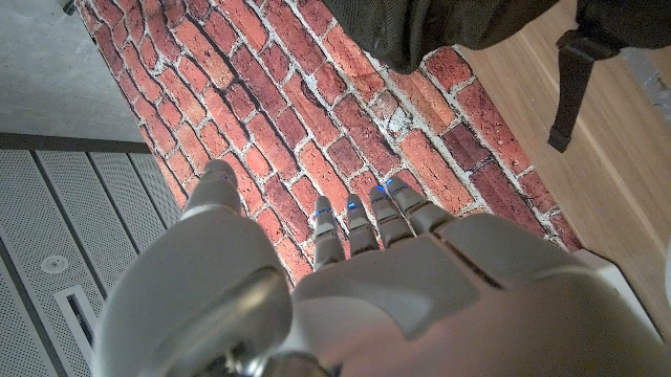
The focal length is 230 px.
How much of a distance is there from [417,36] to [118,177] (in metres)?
1.705

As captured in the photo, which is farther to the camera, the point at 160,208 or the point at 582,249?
the point at 160,208

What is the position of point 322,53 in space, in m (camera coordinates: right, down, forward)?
(-0.019, -0.305, 0.551)

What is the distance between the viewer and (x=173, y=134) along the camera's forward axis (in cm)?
70.1

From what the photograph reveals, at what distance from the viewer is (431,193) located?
0.515 metres

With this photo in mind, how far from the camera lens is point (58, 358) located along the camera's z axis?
86.1 centimetres

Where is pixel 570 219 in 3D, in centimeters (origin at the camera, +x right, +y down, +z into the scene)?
(43.9, 4.2, 42.5)

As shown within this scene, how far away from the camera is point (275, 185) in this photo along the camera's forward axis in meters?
0.629

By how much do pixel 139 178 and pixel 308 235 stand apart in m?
1.363

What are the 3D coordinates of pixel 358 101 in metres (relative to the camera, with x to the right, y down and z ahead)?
(0.064, -0.198, 0.540)

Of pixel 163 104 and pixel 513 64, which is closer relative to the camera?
pixel 513 64

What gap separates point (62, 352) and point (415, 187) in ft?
4.480

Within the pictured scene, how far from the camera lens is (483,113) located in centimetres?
47.2

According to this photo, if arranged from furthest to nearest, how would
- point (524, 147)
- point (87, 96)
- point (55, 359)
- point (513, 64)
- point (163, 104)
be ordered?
point (87, 96) → point (55, 359) → point (163, 104) → point (524, 147) → point (513, 64)

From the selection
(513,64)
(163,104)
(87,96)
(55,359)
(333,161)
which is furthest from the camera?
(87,96)

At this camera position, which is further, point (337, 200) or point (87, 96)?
point (87, 96)

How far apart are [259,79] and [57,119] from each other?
1200mm

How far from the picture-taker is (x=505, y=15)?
124 millimetres

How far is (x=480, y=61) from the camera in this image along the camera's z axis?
420 mm

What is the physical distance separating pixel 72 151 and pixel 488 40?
175.1 cm

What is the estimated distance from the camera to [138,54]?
688 millimetres

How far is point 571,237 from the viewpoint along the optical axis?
0.454 metres

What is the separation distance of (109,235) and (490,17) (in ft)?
5.214
